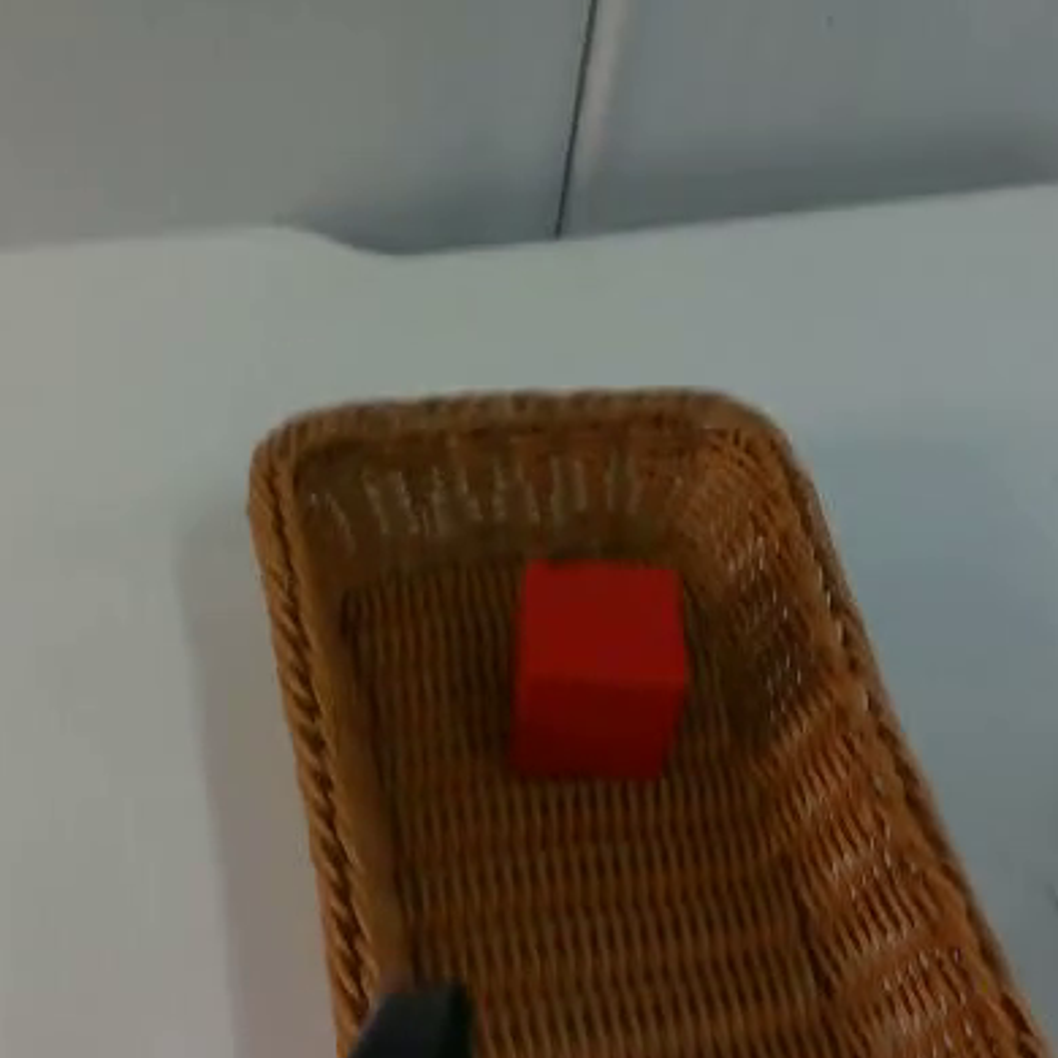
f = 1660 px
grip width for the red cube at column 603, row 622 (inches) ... 2.0
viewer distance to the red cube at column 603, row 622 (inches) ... 20.5
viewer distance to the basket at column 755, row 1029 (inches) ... 19.8
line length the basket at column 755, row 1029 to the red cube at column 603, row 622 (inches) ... 5.2
